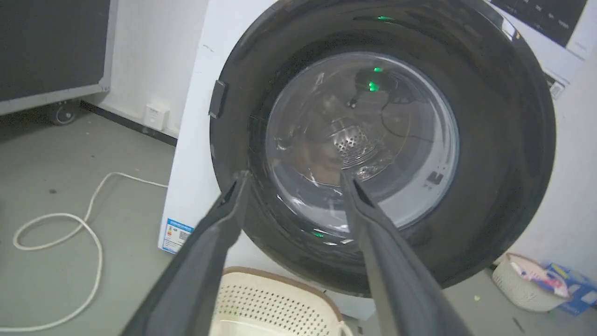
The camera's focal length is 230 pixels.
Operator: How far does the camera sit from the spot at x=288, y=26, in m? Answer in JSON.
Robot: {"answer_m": 0.335}
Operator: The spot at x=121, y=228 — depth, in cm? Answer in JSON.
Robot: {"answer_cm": 63.1}
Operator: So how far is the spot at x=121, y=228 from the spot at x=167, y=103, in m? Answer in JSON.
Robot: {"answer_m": 0.607}
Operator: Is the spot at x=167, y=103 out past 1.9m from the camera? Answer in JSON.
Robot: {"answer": false}
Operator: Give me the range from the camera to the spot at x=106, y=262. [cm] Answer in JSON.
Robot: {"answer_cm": 54.0}
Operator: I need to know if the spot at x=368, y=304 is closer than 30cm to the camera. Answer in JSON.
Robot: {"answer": false}
